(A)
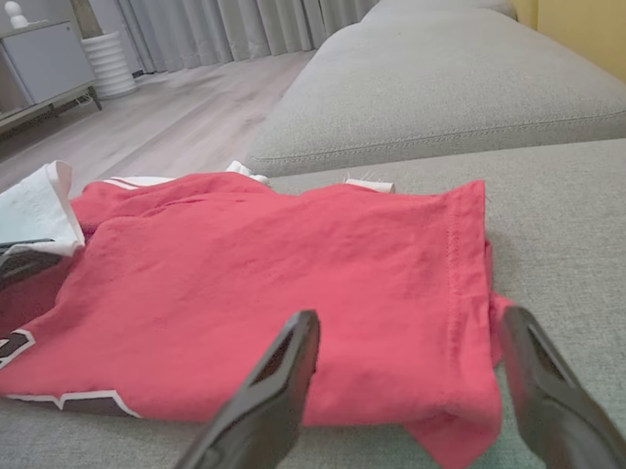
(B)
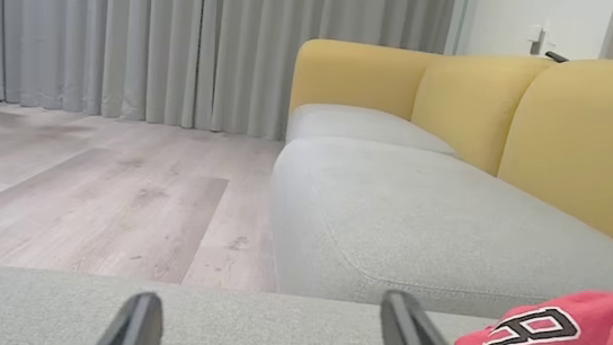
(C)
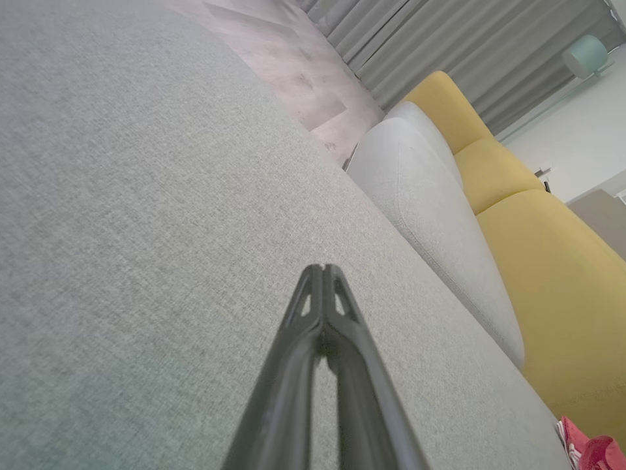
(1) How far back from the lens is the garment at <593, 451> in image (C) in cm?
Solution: Around 40.4 cm.
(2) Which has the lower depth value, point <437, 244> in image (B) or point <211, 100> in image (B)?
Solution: Closer: point <437, 244> in image (B)
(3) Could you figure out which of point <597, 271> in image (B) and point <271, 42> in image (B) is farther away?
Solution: I think point <271, 42> in image (B).
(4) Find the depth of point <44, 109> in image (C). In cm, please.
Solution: Somewhere near 15.6 cm.
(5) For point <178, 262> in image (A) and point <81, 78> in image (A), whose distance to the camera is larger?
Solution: Point <81, 78> in image (A) is more distant.
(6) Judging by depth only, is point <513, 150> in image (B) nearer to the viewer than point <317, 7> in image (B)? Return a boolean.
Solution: true
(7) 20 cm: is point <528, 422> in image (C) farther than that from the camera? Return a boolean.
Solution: true
